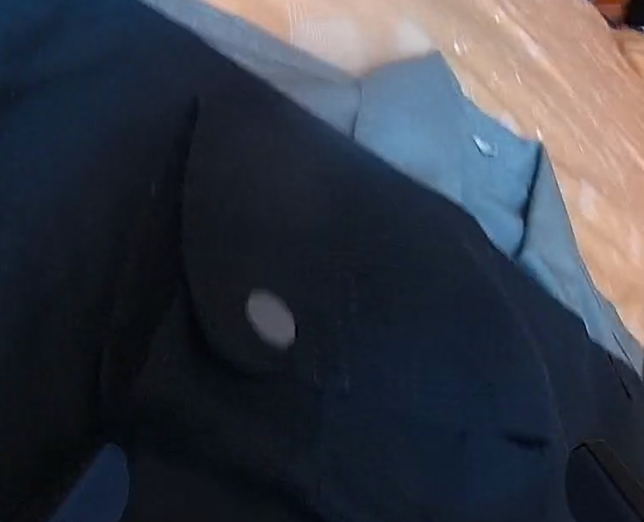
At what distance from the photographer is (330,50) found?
24.4 centimetres

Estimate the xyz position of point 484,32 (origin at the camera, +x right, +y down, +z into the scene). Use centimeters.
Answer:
(13.4, -19.6, 40.7)

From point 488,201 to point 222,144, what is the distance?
0.543ft

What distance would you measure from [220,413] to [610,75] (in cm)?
90.0

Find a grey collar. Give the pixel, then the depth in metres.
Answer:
(442, 133), 0.257 metres

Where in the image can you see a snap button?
[269, 313]

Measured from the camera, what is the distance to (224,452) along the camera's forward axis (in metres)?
0.117

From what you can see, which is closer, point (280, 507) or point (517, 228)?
point (280, 507)

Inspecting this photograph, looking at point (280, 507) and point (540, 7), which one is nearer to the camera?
point (280, 507)

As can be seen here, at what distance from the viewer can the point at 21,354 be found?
10.1cm

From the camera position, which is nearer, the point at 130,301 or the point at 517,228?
the point at 130,301

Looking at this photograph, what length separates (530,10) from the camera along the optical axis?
592mm

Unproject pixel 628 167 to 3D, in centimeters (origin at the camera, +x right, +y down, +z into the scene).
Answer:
(35.2, -11.4, 53.7)

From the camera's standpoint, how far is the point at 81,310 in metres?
0.113

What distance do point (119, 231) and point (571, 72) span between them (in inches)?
23.73

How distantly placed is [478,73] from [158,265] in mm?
296

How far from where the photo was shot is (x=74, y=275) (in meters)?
0.115

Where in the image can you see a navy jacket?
(11, 236)

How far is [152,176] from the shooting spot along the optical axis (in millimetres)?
137

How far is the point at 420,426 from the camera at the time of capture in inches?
5.78
